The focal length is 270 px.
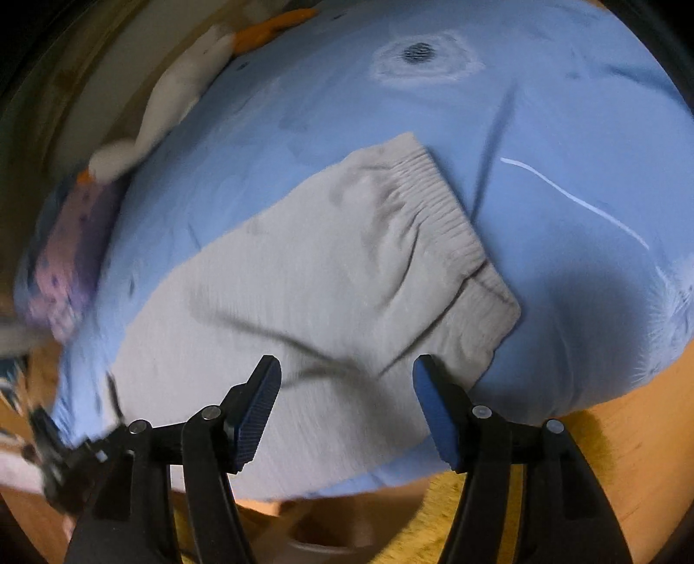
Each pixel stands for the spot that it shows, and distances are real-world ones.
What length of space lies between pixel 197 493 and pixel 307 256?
0.474 feet

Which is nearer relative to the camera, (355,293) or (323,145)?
(355,293)

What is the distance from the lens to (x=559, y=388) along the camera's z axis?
0.097 m

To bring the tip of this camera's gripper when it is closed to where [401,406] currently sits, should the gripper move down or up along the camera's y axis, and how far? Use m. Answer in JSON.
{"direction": "down", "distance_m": 0.024}

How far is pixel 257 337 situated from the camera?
6.85 inches

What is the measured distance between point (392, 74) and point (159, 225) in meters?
0.432

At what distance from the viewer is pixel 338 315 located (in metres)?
0.152

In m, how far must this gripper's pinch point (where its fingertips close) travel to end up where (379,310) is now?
0.033

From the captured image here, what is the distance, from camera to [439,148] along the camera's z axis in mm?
171

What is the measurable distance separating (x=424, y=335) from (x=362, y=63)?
32.7cm

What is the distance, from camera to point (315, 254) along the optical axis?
165 millimetres

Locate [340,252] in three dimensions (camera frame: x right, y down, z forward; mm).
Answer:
(-5, -22, 156)

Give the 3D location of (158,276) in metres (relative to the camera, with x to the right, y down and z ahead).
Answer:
(-0.278, -0.020, 0.320)

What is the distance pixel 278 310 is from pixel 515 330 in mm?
143

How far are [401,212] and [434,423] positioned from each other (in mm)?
110

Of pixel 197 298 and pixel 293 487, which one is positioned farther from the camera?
pixel 197 298

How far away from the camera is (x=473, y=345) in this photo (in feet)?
0.398

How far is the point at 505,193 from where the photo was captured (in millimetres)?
140

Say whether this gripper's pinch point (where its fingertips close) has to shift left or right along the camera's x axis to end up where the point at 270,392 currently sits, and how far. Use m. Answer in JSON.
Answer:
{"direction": "left", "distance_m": 0.034}

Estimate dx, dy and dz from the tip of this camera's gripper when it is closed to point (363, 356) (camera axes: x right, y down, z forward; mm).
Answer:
(7, 0, 13)

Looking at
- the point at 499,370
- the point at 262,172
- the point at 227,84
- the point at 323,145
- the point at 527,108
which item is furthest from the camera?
the point at 227,84

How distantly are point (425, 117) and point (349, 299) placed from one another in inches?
6.52

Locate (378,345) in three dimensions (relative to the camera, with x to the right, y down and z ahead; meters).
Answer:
(0.016, 0.030, 0.139)

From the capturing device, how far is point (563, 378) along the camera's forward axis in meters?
0.098

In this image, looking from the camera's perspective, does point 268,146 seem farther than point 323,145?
Yes

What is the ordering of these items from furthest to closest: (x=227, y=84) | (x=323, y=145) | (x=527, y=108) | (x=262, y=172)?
1. (x=227, y=84)
2. (x=262, y=172)
3. (x=323, y=145)
4. (x=527, y=108)

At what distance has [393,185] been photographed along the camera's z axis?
14.9 centimetres
